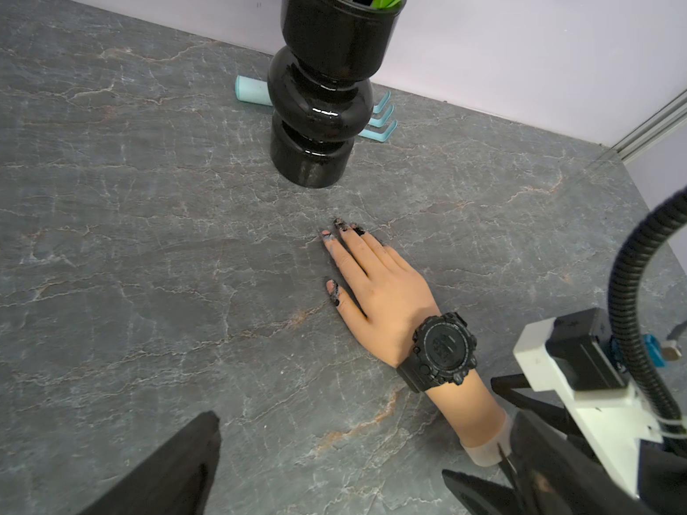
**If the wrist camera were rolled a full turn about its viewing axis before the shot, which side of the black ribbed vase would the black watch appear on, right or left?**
Right

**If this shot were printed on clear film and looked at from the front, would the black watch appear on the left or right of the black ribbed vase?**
Right

